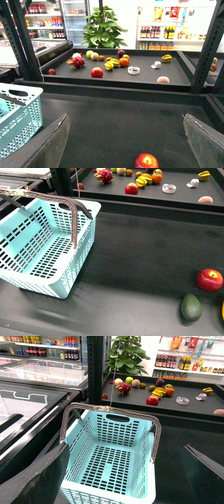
the point at column 58, row 111 or the point at column 25, row 130 farther away:
the point at column 58, row 111
deeper of the red apple at column 146, row 161 and the point at column 187, row 126:
the red apple at column 146, row 161
which nearer the point at column 181, row 94 or the point at column 41, row 73:
the point at column 181, row 94
the point at column 113, row 142 depth (from camera):
58 centimetres
distance from camera to the point at column 208, row 65:
69 centimetres
distance the red apple at column 146, row 161 to the point at column 187, row 126:
42 centimetres
